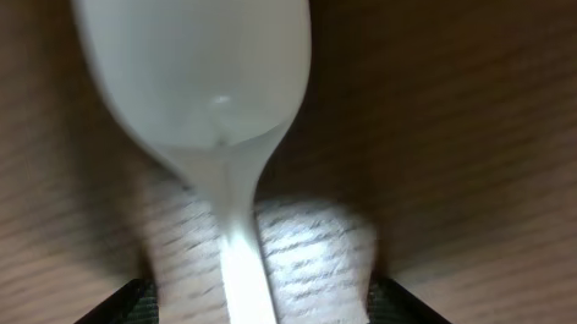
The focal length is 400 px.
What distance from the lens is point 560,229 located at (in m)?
0.095

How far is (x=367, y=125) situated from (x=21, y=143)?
72 mm

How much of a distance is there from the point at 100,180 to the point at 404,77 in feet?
0.216

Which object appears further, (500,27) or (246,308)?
(246,308)

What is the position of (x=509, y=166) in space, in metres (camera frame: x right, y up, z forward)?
(0.046, -0.001, 0.087)

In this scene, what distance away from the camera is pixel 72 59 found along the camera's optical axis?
0.072m

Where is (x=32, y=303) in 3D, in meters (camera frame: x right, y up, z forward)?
(-0.067, -0.037, 0.098)

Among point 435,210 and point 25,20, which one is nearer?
point 25,20

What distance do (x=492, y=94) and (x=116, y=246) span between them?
8.7 centimetres

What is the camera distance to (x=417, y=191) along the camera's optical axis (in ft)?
0.289

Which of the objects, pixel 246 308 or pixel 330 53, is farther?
pixel 246 308

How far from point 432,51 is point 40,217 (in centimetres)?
9.0

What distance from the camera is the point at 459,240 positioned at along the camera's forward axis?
0.310 ft

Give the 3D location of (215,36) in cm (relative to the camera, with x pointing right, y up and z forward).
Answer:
(-1.3, 2.2, 6.7)

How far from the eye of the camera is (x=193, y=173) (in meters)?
0.081

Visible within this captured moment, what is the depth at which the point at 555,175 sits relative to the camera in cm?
8.9

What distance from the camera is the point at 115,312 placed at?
73 millimetres

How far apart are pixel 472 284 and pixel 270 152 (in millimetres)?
62

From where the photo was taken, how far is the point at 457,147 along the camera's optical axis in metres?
0.084

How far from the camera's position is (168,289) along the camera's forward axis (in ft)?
0.319

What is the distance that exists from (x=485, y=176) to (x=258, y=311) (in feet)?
0.204
